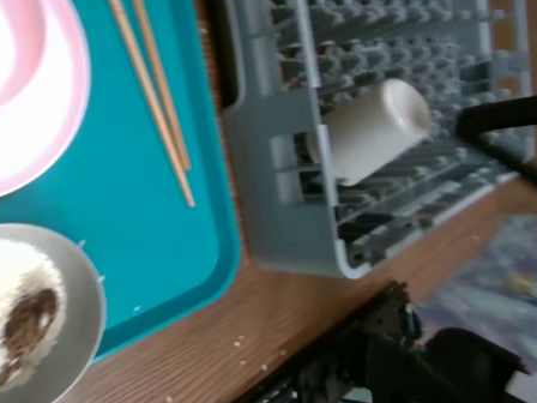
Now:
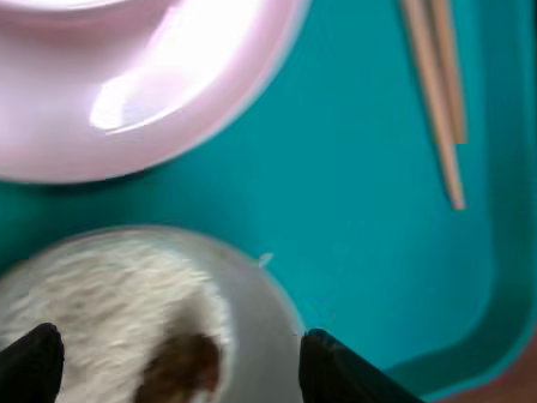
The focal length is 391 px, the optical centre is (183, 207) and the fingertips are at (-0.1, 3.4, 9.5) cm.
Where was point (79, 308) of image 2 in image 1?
out of view
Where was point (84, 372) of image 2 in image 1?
out of view
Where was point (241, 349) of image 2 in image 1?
[69, 294]
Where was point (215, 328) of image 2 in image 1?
[51, 284]
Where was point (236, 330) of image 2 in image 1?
[66, 284]
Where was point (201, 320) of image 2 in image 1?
[43, 281]
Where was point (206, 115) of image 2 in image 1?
[43, 161]
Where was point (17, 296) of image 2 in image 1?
out of view
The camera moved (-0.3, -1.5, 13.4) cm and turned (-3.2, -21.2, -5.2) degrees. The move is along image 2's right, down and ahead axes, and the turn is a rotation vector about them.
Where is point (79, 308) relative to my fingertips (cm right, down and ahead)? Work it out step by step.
In image 1: out of view, so can't triangulate
Estimated depth ~ 15.2 cm
Right of the camera = (x - centre x) * depth / focal length = (79 - 183) * 15.2 / 391 = -4.0 cm
Down from the camera = (y - centre y) * depth / focal length = (308 - 207) * 15.2 / 391 = 3.9 cm
Offset = (right, down, depth) - fingertips = (-4.0, 3.9, 15.2) - (-0.1, 3.4, 9.5) = (-3.9, 0.5, 5.7) cm
Between the fingers? no
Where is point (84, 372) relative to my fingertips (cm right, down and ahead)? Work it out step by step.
In image 1: out of view, so can't triangulate
Estimated depth ~ 14.6 cm
Right of the camera = (x - centre x) * depth / focal length = (84 - 183) * 14.6 / 391 = -3.7 cm
Down from the camera = (y - centre y) * depth / focal length = (372 - 207) * 14.6 / 391 = 6.2 cm
Offset = (right, down, depth) - fingertips = (-3.7, 6.2, 14.6) - (-0.1, 3.4, 9.5) = (-3.6, 2.8, 5.1) cm
Between the fingers? no
